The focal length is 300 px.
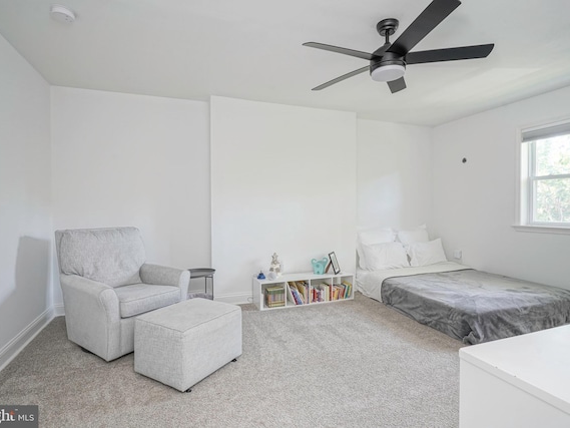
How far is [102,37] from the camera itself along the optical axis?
91.2 inches

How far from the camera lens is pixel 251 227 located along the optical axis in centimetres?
370

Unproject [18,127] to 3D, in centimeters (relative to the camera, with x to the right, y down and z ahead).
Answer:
(-220, -71, 253)

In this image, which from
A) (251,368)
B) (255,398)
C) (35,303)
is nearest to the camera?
(255,398)

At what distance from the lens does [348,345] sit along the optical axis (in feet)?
8.36

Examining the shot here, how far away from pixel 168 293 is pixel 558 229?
4071 mm

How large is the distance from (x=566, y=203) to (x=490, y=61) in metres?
1.94

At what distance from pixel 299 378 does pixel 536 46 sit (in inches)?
123

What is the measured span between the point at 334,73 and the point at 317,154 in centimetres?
123

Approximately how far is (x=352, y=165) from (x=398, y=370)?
267 centimetres

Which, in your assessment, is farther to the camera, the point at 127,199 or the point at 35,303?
the point at 127,199

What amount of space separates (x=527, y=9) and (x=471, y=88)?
4.59 feet

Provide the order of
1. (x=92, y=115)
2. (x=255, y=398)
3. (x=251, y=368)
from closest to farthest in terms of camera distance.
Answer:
(x=255, y=398)
(x=251, y=368)
(x=92, y=115)

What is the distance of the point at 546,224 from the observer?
348cm

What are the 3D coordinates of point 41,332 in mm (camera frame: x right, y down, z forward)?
(-2225, 1082, 2795)

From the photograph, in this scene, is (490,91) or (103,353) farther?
(490,91)

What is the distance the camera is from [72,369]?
2.17 m

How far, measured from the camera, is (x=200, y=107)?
3.71m

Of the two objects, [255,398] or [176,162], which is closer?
[255,398]

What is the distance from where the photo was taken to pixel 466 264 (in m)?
4.35

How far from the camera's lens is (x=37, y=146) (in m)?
2.89

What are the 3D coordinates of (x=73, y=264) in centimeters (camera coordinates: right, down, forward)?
(-178, 42, 257)

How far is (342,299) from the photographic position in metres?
3.80
